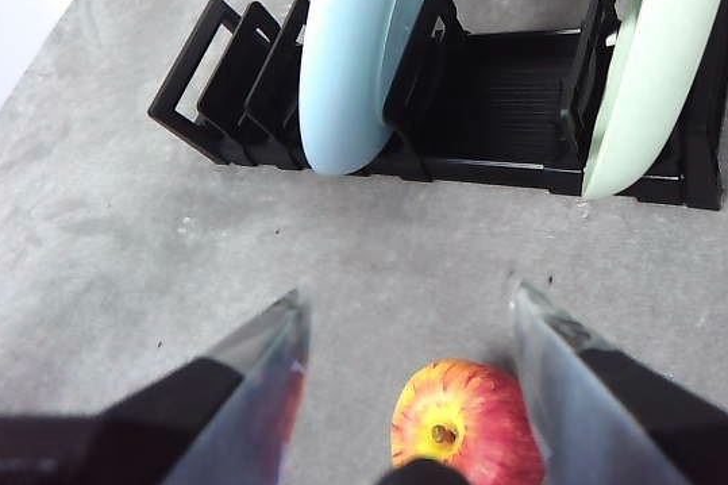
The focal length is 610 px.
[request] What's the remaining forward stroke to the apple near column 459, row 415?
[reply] ~0.10 m
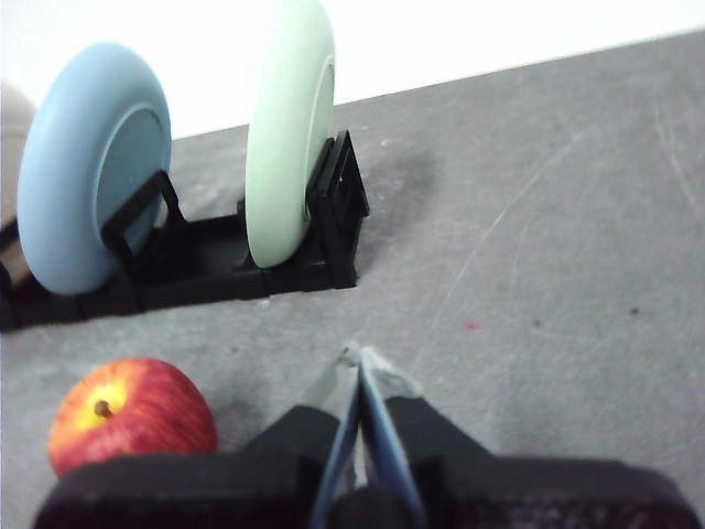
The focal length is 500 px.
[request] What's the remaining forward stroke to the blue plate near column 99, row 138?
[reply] ~0.23 m
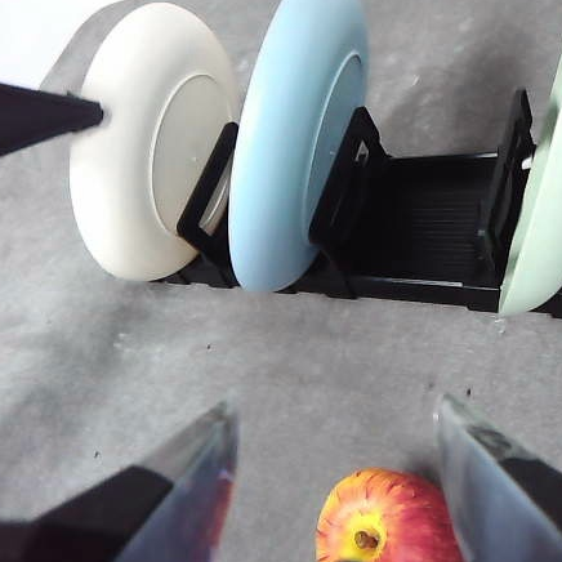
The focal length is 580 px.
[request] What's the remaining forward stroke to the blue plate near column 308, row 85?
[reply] ~0.19 m
